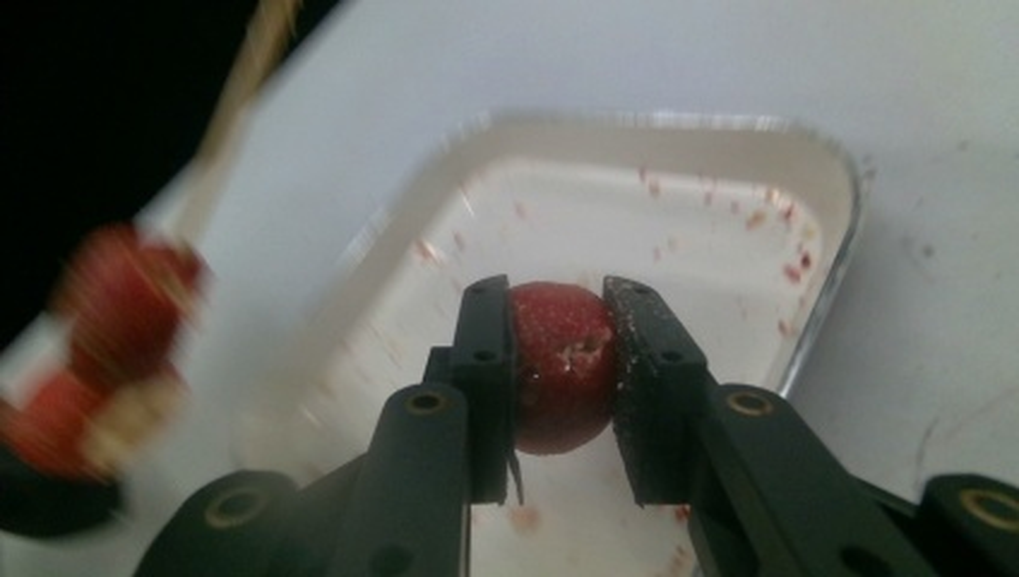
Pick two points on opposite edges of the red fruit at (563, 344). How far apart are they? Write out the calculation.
Actual size ≈ 2.9 cm
Endpoints: (560, 283), (569, 451)
Size in the image = sqrt((569 - 560)^2 + (451 - 283)^2) = 168 px
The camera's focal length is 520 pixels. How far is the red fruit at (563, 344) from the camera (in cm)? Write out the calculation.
Distance = focal length * actual size / size in the image = 520 * 2.9 / 168 = 9.0 cm
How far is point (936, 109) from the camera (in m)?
0.129
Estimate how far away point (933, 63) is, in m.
0.136
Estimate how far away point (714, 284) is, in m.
0.130
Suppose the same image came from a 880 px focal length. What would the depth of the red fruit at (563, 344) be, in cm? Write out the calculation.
Distance = focal length * actual size / size in the image = 880 * 2.9 / 168 = 15.2 cm
